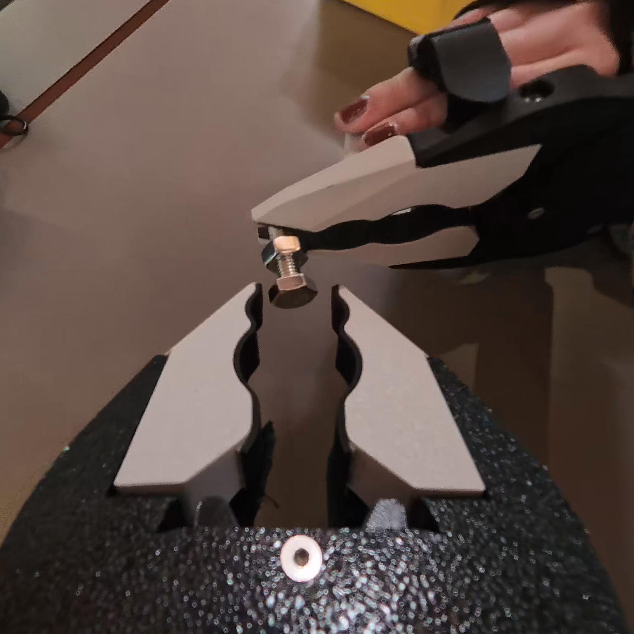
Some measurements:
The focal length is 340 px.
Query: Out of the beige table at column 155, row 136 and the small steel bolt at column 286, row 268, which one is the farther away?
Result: the beige table
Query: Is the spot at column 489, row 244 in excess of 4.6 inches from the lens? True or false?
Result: true
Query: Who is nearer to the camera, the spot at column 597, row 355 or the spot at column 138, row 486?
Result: the spot at column 138, row 486
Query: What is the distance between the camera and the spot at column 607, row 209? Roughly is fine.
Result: approx. 6 inches
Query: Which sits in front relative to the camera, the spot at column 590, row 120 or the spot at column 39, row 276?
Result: the spot at column 590, row 120
